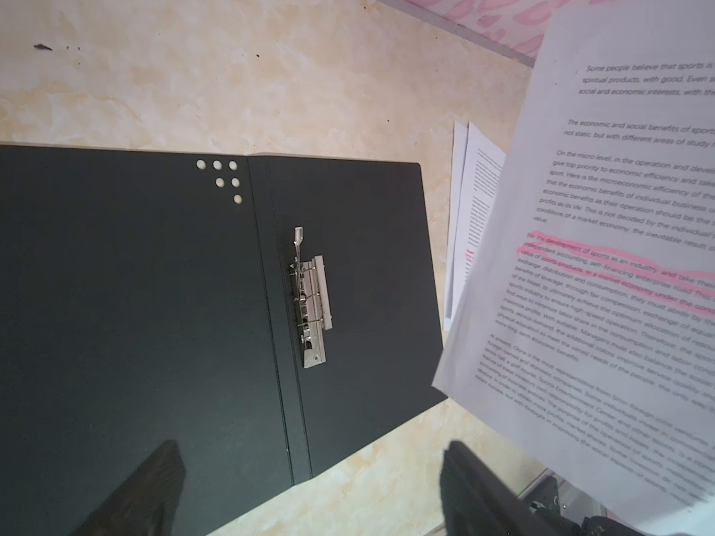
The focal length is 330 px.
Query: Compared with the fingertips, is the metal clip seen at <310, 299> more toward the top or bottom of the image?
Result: Top.
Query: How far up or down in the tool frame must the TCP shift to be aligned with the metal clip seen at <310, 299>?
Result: Down 84 mm.
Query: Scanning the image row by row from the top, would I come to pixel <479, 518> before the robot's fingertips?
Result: No.
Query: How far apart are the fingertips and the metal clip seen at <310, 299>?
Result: 237 mm.
